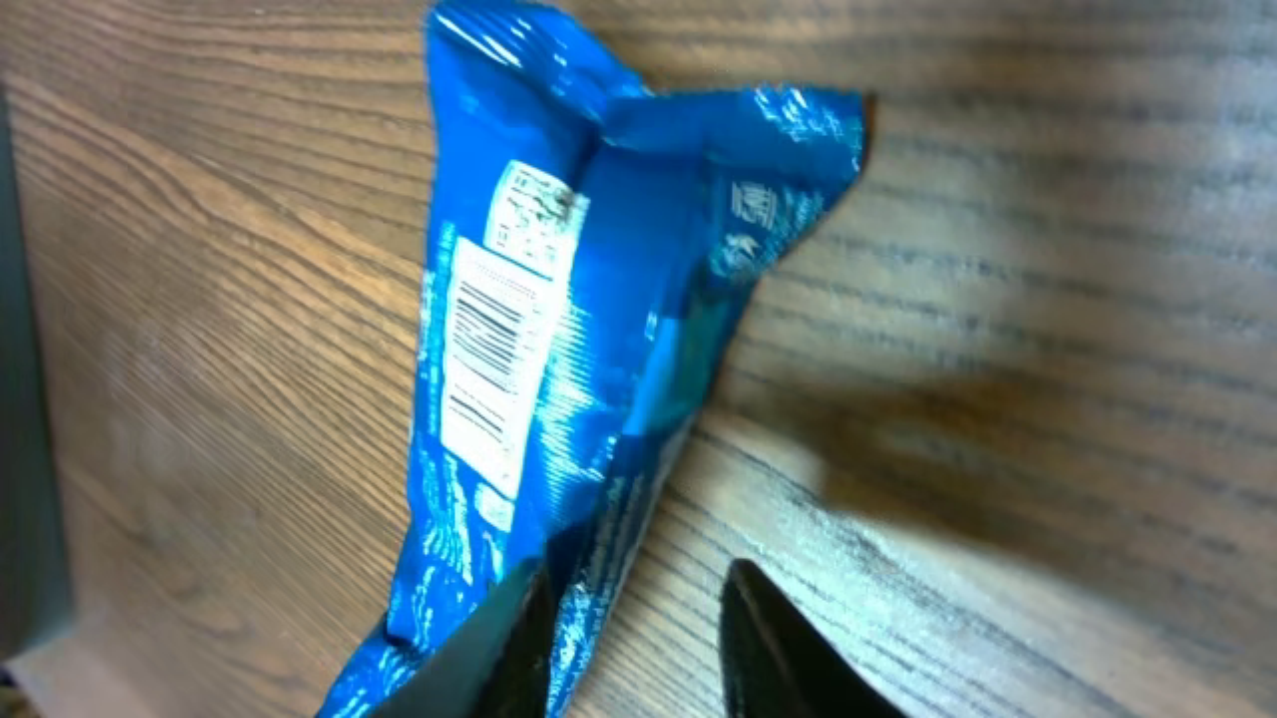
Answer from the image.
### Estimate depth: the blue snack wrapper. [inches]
3.8in, roughly.

